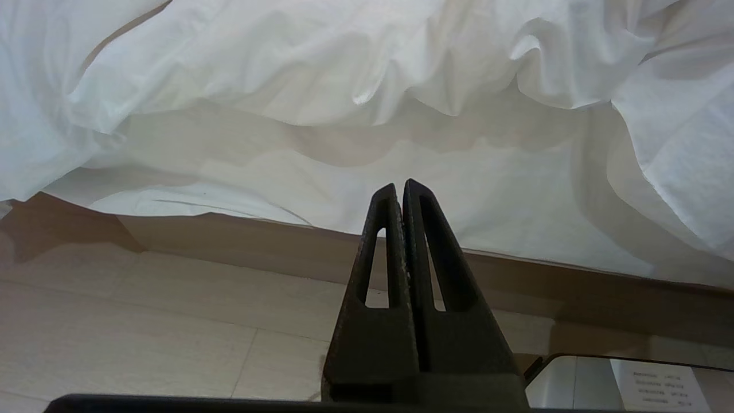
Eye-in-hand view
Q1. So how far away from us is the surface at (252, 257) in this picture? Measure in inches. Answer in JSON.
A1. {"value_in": 29.5}

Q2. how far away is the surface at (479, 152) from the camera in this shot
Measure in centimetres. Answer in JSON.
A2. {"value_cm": 40.6}

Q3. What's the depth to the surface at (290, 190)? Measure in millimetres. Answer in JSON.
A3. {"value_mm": 495}

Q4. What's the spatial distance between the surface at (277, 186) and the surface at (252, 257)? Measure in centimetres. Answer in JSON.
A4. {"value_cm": 30.2}

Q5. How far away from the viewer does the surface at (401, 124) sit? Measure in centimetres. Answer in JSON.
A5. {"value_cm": 39.8}

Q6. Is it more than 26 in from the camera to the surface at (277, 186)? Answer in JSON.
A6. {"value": false}

